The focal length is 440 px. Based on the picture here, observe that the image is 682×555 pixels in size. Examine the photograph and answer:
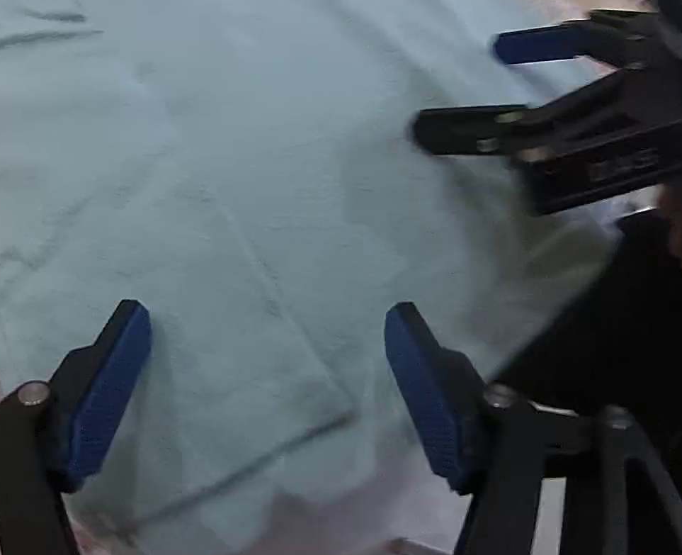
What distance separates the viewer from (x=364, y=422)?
138 mm

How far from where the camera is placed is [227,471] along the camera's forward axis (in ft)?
0.399

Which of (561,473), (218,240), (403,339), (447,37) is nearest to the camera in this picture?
(561,473)

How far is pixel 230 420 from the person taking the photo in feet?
0.411

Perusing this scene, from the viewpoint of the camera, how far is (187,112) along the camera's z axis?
6.27 inches

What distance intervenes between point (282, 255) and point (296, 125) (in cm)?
5.7

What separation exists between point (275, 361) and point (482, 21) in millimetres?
235

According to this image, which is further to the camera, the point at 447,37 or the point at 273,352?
the point at 447,37

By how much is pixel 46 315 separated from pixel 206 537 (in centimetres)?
8.9

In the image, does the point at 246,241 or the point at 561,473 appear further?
the point at 246,241

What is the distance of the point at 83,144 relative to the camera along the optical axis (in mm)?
141

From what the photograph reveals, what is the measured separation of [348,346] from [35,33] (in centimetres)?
21.0

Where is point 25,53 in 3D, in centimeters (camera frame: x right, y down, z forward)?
(-15.1, -10.5, 14.9)

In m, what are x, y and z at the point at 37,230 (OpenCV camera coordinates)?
(-0.106, -0.013, 0.126)

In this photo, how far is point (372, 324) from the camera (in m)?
0.148

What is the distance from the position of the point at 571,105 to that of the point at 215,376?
14.1 cm

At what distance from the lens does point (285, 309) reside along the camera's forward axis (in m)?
0.141

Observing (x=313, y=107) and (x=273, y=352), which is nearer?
(x=273, y=352)

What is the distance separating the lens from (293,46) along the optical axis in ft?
0.611

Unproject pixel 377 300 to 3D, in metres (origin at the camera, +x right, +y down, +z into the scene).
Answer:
(0.013, 0.008, 0.151)

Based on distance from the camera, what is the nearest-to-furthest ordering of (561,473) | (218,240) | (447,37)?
(561,473), (218,240), (447,37)

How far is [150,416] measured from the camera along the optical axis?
119 mm
